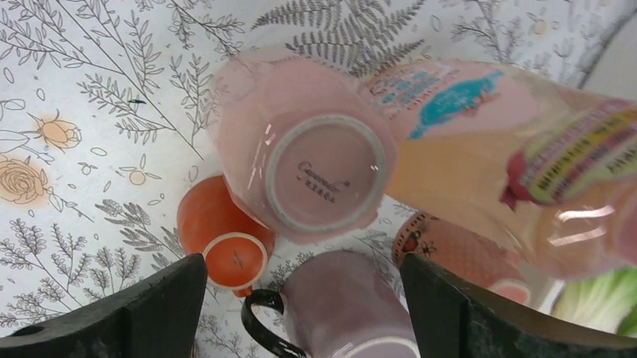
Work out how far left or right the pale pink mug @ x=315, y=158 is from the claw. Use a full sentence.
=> The TCP must translate sideways to align with the pale pink mug @ x=315, y=158, by 0.004 m right.
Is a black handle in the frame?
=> yes
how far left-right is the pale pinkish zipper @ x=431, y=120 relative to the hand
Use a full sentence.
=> I'd need a view that shows the pale pinkish zipper, and this one doesn't.
